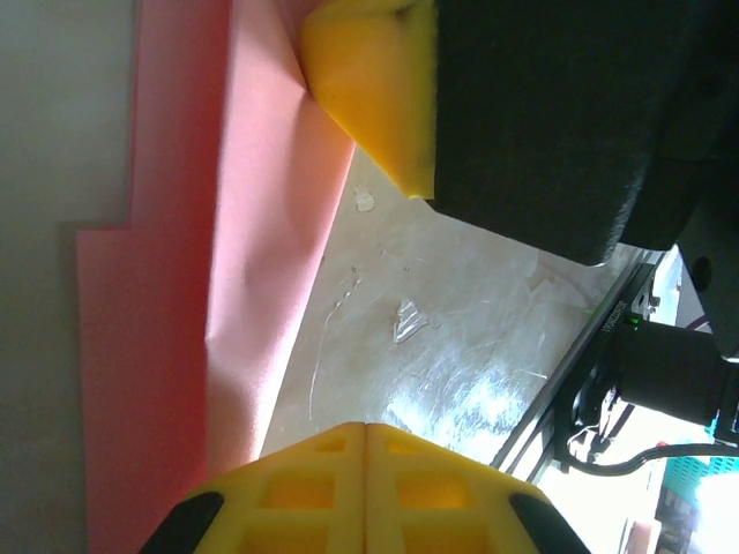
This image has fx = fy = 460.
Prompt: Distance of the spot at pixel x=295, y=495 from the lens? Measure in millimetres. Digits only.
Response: 72

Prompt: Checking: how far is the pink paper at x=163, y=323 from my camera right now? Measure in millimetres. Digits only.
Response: 81

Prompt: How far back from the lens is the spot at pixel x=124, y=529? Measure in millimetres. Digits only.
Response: 82

